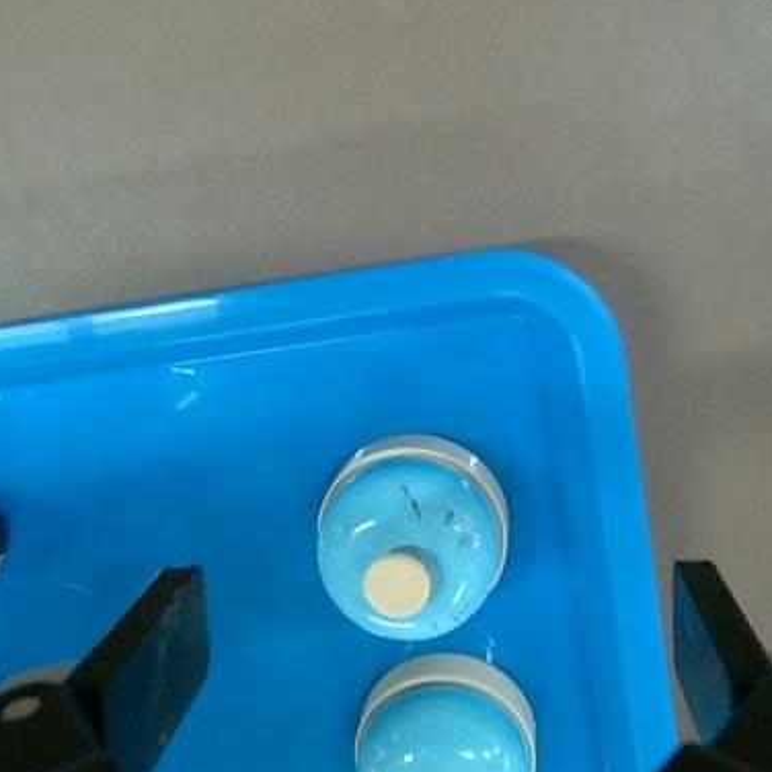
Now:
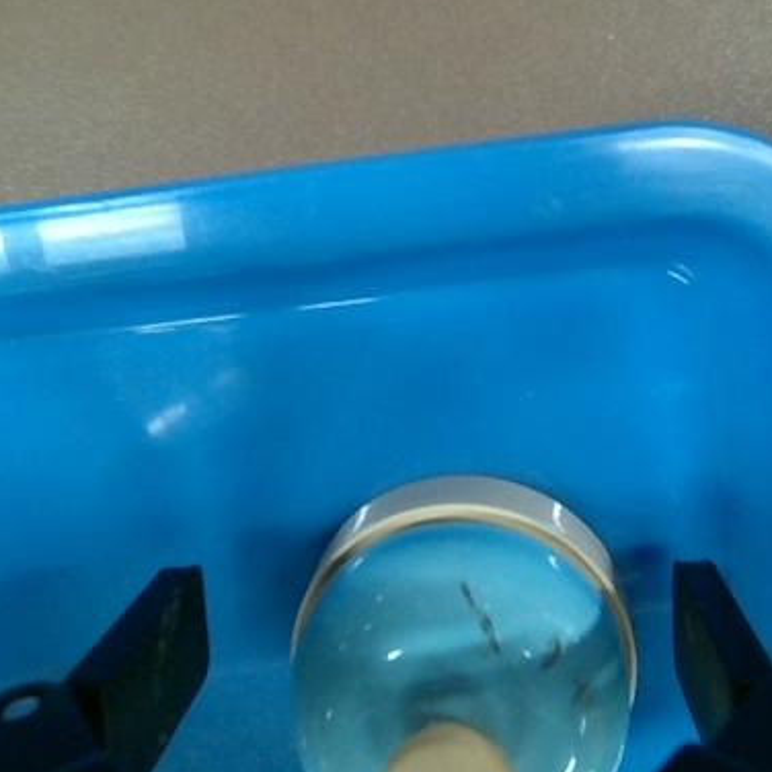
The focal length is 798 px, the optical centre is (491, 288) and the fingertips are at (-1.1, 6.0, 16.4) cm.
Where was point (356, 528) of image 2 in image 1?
[354, 461]
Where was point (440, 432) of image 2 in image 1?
[397, 408]
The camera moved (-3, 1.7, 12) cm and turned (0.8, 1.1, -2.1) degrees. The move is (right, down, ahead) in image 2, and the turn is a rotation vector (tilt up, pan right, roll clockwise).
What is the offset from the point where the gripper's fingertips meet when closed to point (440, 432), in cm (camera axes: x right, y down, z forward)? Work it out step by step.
Match in image 1: (397, 408)
Lens distortion: small
Without the rotation = (397, 408) rotated by (-0.8, -1.1, 2.1) degrees = (377, 416)
Disparity in x = 377 - 440 = -63 px
Pixels from centre = 377 - 491 = -114 px
Depth = (focal length * move right - pixels from centre * move ahead) / disparity = (798 * (-3) - (-114) * 12) / (-63) = (-2394 - (-1368)) / (-63) = -1026 / (-63) = 16.3 cm
Right of the camera = (x - centre x) * depth / focal length = (440 - 491) * 16.3 / 798 = -1.0 cm
Down from the camera = (y - centre y) * depth / focal length = (432 - 288) * 16.3 / 798 = 2.9 cm
From the fingertips = (right, down, depth) - fingertips = (-1.0, 2.9, 16.3) - (-1.1, 6.0, 16.4) = (0.1, -3.1, -0.1) cm
Would the fingertips close on that exact spot? no
